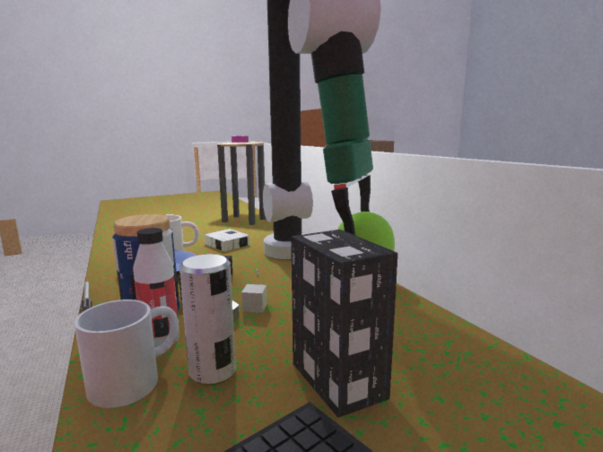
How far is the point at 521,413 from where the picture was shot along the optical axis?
386 millimetres

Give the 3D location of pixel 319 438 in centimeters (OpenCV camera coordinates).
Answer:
(1.5, 17.9, 33.0)

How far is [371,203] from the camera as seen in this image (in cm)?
106.4

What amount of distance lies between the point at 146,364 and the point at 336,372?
196 mm

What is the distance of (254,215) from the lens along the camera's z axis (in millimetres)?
1102

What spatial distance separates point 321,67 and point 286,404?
37.8 cm

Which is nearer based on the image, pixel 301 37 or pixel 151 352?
pixel 151 352

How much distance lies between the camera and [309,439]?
0.33 metres

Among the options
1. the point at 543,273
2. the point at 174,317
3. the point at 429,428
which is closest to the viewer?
the point at 429,428

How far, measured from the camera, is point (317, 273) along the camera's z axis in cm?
37.4

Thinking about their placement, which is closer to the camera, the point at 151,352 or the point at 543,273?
the point at 151,352

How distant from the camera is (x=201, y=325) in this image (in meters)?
0.39

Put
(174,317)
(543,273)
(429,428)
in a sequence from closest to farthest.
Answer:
(429,428), (174,317), (543,273)

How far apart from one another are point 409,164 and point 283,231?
339 mm

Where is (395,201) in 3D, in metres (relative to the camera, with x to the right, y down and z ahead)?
(0.228, -0.060, 0.976)

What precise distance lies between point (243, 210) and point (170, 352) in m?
0.85

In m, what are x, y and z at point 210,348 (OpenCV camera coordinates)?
(-0.095, 0.128, 0.401)

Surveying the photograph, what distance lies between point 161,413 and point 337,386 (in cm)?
17.3

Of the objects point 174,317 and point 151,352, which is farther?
point 174,317

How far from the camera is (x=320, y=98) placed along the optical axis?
0.49 m

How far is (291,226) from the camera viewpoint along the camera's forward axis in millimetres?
811

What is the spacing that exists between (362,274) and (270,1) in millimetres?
600

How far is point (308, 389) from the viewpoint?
1.353ft
